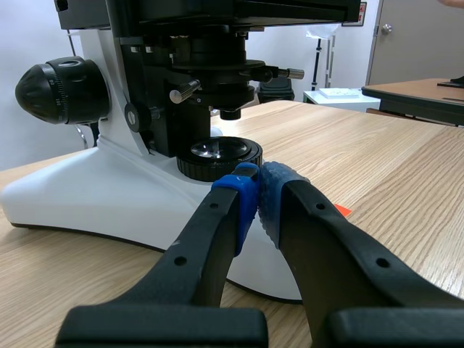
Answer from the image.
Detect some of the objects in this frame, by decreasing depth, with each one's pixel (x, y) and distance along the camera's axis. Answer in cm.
1. gray door: [415, 39], 237.1 cm
2. brown wooden table: [423, 98], 75.6 cm
3. brown wooden table: [402, 181], 34.2 cm
4. orange paper piece: [345, 212], 28.5 cm
5. black and white microscope: [151, 74], 20.4 cm

